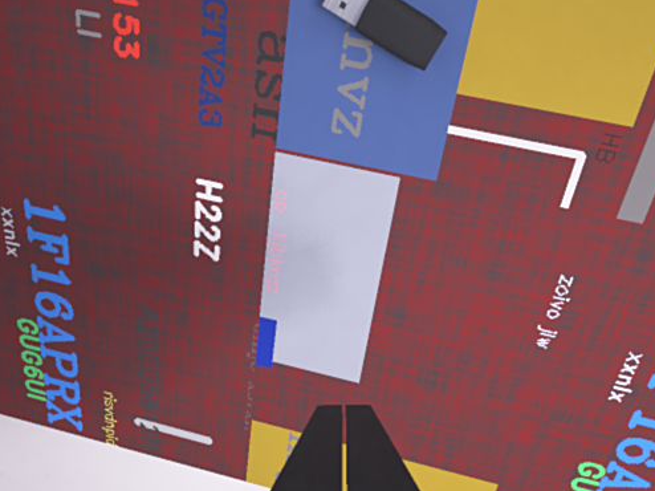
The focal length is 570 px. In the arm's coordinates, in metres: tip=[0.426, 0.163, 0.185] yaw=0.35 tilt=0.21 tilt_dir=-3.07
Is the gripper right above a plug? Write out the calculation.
Plug: at (385, 19)
Where the gripper would land: (398, 232)
Error right in the picture ≈ -0.006 m
Error up in the picture ≈ 0.071 m
Picture right, in the arm's axes = (cos(yaw), sin(yaw)) = (cos(0.35), sin(0.35)) = (0.939, 0.343)
Picture up, in the arm's axes = (-sin(yaw), cos(yaw)) = (-0.343, 0.939)
Move = error right * picture right + error up * picture up = -0.006 * (0.939, 0.343) + 0.071 * (-0.343, 0.939) = (-0.030, 0.065) m
Target = tip + move = (0.426, 0.163) + (-0.030, 0.065) = (0.396, 0.228) m
Distance to move = sqrt((-0.030)^2 + 0.065^2) = 0.072 m
Lined up (within 0.02 m)? 0.072 >= 0.02, so no
